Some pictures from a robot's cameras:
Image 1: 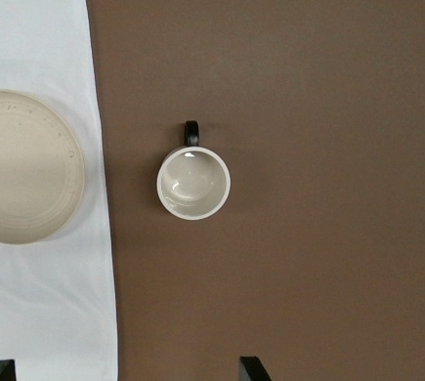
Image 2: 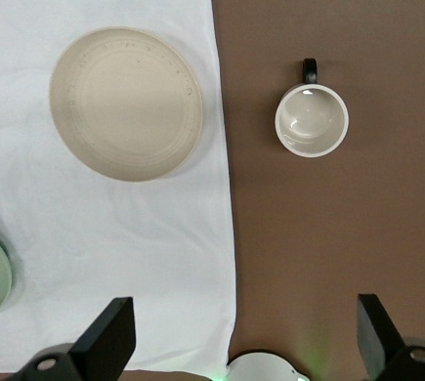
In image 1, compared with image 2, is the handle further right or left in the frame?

left

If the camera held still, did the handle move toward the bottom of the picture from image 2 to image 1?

yes

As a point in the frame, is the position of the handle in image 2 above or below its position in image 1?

above

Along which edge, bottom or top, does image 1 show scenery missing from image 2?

top

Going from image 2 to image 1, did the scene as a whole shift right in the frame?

no

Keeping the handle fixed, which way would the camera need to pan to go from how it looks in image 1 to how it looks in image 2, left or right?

left

